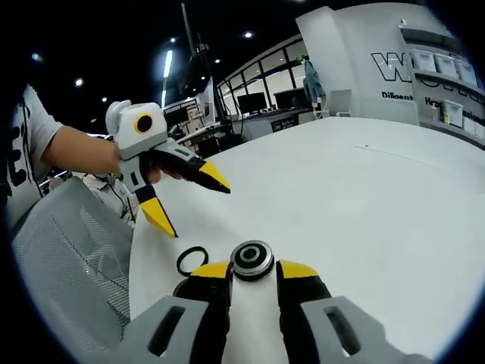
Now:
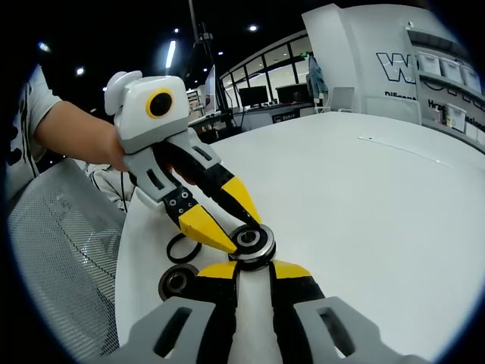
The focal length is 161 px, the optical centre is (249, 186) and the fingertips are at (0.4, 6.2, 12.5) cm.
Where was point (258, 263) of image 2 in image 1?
[259, 275]
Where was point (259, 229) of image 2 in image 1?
[259, 246]
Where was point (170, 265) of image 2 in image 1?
[182, 279]
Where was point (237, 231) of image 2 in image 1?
[240, 248]
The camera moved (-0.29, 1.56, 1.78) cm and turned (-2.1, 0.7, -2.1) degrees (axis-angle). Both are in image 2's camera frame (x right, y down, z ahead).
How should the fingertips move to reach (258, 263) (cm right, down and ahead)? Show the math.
Same point in image 1: (259, 275)
Lens distortion: too large to triangulate
Estimated depth ≈ 11.6 cm
Right of the camera ≈ 0.7 cm
Down from the camera ≈ 6.1 cm
Offset = (right, down, depth) - fingertips = (0.7, 6.1, 11.6) - (0.4, 6.2, 12.5) = (0.3, -0.1, -0.9) cm
Would the fingertips close on that exact spot? yes
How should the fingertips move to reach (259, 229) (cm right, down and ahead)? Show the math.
Same point in image 1: (259, 246)
Lens distortion: too large to triangulate
Estimated depth ≈ 13.4 cm
Right of the camera = (x - centre x) × depth / focal length = (259 - 249) × 13.4 / 161 = 0.8 cm
Down from the camera = (y - centre y) × depth / focal length = (229 - 186) × 13.4 / 161 = 3.6 cm
Offset = (right, down, depth) - fingertips = (0.8, 3.6, 13.4) - (0.4, 6.2, 12.5) = (0.4, -2.6, 0.9) cm
Would the fingertips close on that exact spot? no
